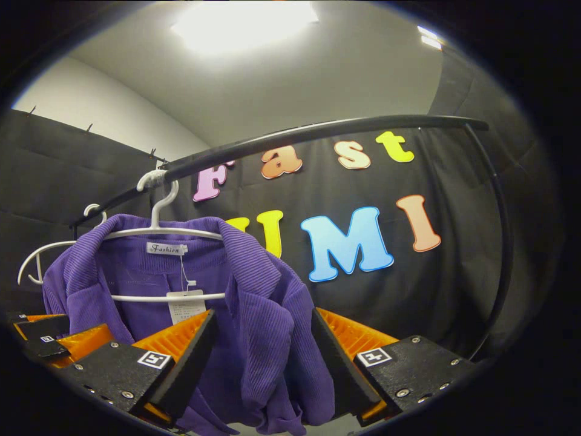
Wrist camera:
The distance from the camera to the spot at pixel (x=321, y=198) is 35.2 inches.
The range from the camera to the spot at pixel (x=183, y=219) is 38.3 inches.
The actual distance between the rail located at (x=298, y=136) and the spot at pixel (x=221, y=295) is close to 8.9 inches.
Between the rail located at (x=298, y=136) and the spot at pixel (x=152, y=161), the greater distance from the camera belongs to the spot at pixel (x=152, y=161).
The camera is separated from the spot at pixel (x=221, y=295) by 8.5 inches.
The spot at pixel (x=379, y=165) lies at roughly 36.1 inches from the camera.
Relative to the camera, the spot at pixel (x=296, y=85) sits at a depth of 76.9 inches.
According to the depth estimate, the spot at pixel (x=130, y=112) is 55.6 inches from the camera.
